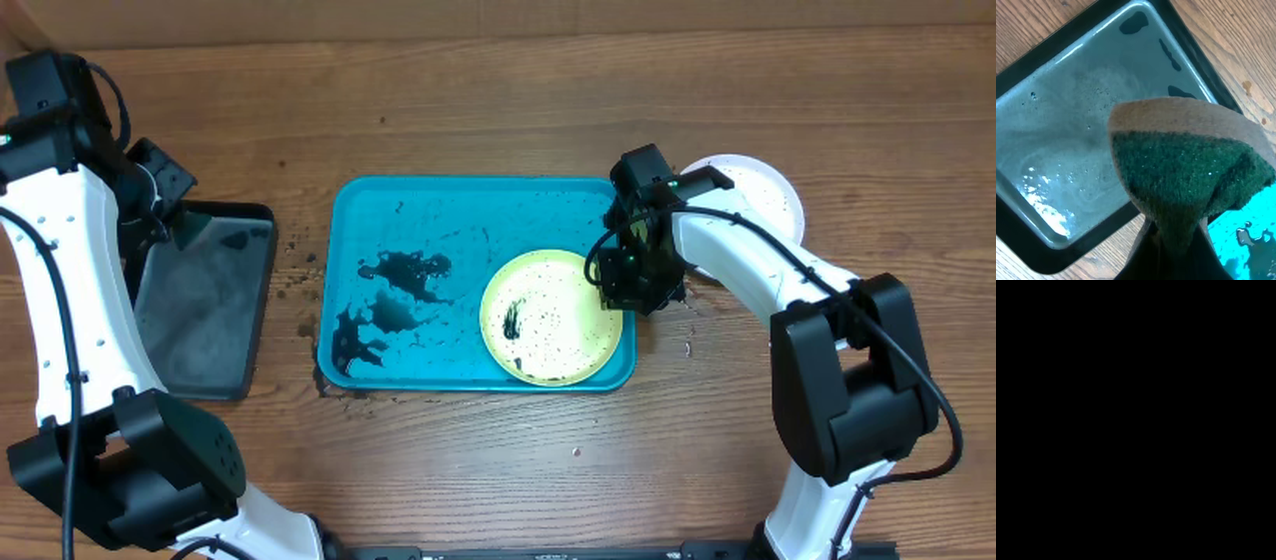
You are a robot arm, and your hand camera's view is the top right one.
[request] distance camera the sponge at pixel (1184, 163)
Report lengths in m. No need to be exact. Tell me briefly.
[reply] 0.07 m from the camera.
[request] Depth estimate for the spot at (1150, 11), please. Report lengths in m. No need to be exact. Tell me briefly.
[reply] Its depth is about 0.27 m.
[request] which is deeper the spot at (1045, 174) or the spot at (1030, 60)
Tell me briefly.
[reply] I'd go with the spot at (1045, 174).
